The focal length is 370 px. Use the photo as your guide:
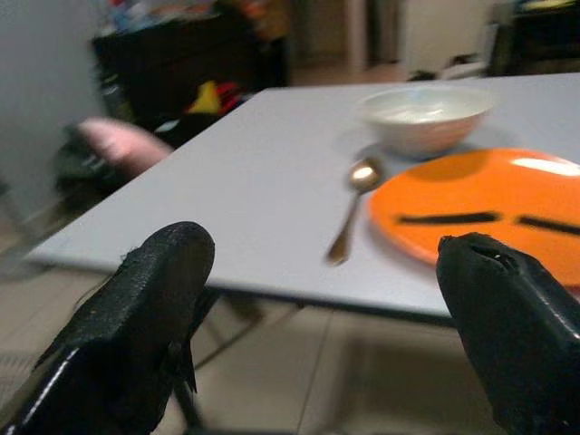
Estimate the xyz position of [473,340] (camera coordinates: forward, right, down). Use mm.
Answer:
(82, 41, 27)

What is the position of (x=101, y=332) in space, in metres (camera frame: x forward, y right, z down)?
(0.058, -0.030, 0.018)

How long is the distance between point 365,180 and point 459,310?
34.0 cm

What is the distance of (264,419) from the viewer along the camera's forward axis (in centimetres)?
89.0

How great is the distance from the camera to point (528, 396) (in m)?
0.07

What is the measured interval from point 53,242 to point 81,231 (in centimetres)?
3.0

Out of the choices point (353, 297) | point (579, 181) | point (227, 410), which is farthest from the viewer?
point (227, 410)

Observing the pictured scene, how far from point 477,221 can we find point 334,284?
14.9 centimetres

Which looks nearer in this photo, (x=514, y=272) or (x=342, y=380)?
(x=514, y=272)

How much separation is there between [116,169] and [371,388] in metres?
0.81

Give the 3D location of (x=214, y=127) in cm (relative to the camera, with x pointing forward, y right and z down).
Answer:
(72.3, -15.2, -18.3)

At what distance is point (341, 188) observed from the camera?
1.414 feet

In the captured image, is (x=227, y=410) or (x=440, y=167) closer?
(x=440, y=167)

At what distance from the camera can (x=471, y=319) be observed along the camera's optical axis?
8.3 centimetres

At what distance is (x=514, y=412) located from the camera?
0.224ft

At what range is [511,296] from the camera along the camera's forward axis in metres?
0.07

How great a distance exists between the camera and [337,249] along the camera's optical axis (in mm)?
338

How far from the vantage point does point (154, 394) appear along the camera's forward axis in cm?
6.9

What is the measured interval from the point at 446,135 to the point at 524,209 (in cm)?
12.2

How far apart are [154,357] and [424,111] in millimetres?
527

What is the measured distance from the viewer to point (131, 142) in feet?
2.88

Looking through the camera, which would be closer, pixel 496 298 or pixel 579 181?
pixel 496 298

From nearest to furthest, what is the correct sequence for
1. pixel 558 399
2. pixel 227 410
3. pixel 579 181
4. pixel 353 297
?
pixel 558 399 → pixel 353 297 → pixel 579 181 → pixel 227 410
